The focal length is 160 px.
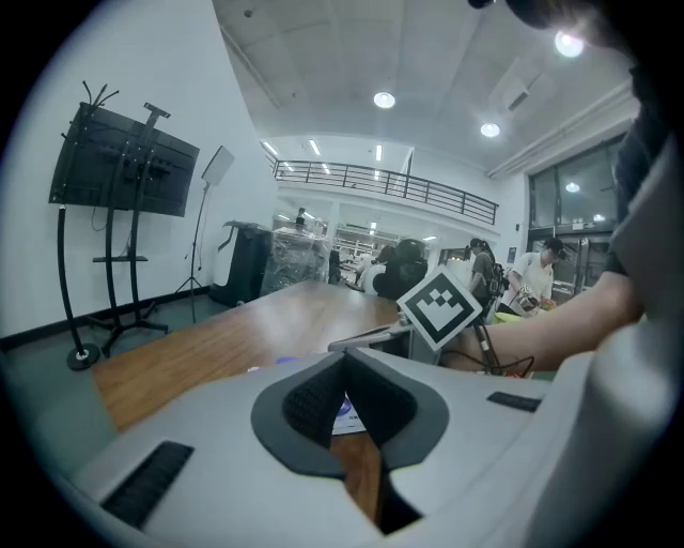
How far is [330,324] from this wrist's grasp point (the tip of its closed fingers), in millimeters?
387

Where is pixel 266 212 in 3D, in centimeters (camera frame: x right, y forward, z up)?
(-144.4, 277.6, 115.2)

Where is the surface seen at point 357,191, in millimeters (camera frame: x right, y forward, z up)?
(375, 4030, 2202)

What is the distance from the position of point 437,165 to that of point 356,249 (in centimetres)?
387.8

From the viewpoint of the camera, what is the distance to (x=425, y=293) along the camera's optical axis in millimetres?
153

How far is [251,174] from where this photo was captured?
203.8cm

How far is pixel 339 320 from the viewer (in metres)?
0.522

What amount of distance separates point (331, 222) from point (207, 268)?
331.6 cm

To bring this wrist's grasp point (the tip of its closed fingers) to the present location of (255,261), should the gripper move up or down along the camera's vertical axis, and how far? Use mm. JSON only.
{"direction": "up", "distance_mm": 189}

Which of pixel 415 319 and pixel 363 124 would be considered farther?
pixel 363 124

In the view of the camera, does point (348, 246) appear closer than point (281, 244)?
No

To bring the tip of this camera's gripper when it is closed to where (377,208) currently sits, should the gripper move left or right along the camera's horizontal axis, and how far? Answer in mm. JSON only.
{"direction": "right", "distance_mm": 928}

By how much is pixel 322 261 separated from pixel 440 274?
143.3 centimetres

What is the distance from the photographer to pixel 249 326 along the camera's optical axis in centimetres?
35.9

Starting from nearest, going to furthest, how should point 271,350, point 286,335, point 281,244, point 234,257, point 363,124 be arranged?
point 271,350 < point 286,335 < point 281,244 < point 234,257 < point 363,124

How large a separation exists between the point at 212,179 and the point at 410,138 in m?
5.187

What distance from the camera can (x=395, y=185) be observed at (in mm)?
4269

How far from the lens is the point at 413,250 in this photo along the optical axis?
1.183 meters

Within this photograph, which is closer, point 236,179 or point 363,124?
point 236,179

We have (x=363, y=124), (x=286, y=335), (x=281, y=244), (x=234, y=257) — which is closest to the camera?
(x=286, y=335)

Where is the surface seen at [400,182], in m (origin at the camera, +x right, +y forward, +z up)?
(1.695, 4.318, 2.722)

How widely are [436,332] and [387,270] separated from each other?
1.071 m

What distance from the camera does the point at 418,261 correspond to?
120.9 centimetres

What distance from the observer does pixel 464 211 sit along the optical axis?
4.027 meters

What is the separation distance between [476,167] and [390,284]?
5.736 meters

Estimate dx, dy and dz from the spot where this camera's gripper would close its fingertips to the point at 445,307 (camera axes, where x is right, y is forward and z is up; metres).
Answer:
(0.092, 0.032, 0.020)

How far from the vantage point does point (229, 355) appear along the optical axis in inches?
9.79
